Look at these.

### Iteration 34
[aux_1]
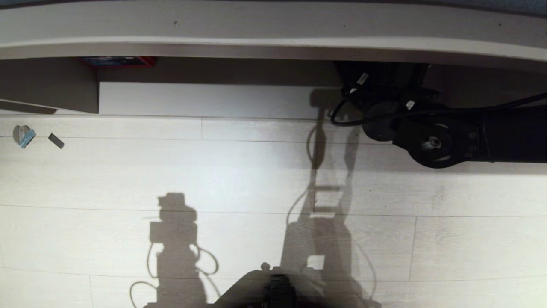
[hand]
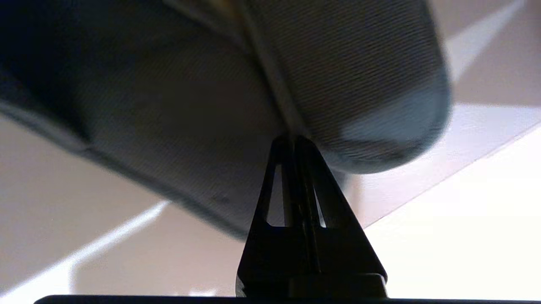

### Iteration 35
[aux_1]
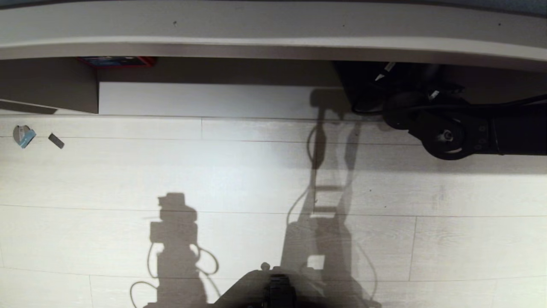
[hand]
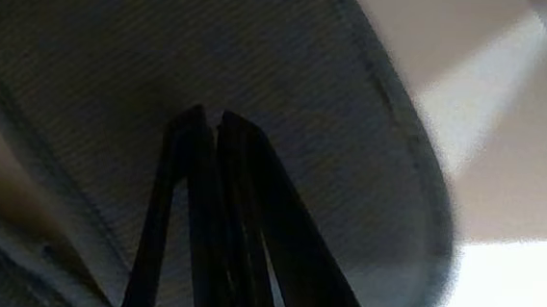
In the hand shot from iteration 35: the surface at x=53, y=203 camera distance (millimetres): 152
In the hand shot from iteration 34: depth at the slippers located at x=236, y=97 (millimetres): 158
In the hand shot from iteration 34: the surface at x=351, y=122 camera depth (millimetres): 159
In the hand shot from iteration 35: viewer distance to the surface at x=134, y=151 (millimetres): 157
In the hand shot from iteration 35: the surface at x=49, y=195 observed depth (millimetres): 151
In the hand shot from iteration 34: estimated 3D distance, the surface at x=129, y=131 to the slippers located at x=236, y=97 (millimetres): 66
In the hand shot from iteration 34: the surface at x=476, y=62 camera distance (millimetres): 155
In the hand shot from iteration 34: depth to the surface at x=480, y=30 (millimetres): 151
